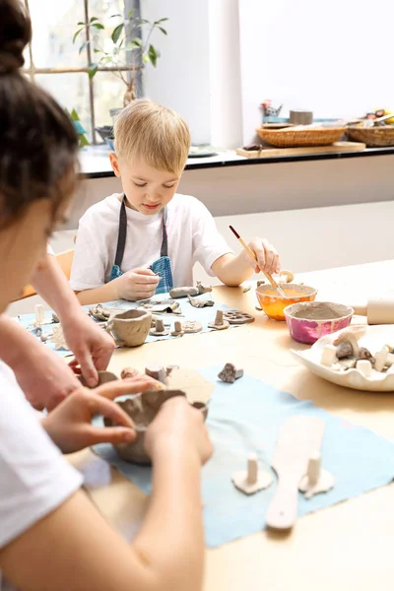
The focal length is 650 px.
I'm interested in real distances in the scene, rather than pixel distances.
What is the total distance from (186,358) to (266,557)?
1.84 feet

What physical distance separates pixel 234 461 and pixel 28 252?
0.37 m

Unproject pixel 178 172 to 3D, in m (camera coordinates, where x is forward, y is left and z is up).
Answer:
(1.71, 0.05, 0.32)

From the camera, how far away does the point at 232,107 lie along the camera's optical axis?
3027 mm

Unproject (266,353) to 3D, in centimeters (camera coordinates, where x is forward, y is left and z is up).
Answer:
(118, -13, -10)

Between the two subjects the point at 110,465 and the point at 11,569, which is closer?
the point at 11,569

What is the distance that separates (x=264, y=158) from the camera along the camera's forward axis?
2.85 meters

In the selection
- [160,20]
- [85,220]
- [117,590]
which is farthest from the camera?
[160,20]

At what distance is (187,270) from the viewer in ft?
6.57

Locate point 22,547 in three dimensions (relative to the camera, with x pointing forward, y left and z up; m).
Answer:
(0.54, 0.14, -0.21)

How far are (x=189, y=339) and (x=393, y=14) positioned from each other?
2.62 m

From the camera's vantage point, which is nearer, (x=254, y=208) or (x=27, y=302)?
(x=27, y=302)

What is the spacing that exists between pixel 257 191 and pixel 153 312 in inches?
66.0

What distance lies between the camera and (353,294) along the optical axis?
5.09 ft

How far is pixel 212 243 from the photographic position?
1942 millimetres

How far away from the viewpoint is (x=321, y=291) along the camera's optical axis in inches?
62.0

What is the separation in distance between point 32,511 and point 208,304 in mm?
965

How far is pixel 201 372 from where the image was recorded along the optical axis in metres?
1.08

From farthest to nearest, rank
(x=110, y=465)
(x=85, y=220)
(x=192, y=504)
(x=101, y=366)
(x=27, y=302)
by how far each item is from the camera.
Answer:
(x=27, y=302)
(x=85, y=220)
(x=101, y=366)
(x=110, y=465)
(x=192, y=504)

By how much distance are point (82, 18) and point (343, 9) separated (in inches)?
48.5

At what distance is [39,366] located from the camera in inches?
36.1

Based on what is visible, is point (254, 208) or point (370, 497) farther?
point (254, 208)

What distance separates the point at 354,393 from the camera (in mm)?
1003
